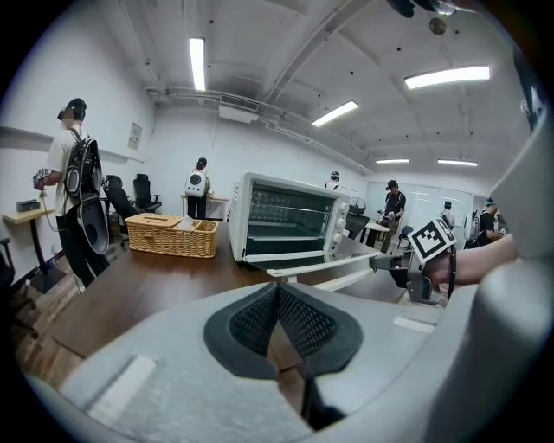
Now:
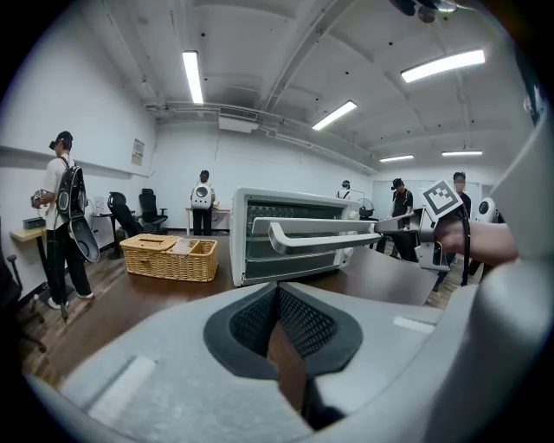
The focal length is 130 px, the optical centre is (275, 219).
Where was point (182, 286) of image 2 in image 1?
[184, 262]
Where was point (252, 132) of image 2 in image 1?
[251, 123]
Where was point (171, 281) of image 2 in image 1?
[174, 257]
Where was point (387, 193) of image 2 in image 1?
[380, 194]
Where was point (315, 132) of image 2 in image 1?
[314, 128]
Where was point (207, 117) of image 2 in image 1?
[207, 104]
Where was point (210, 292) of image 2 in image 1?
[211, 268]
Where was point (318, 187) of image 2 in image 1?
[314, 182]
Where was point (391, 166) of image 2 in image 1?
[387, 168]
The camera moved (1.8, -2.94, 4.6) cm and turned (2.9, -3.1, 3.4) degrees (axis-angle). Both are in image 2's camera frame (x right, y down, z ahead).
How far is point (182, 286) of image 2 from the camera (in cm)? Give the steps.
Same point in image 1: (184, 262)
Lens distortion: too large to triangulate
Depth by eye ≈ 29.1 cm
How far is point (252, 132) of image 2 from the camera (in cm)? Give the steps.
Same point in image 1: (251, 123)
Lens distortion: too large to triangulate
Depth by eye ≈ 334.1 cm
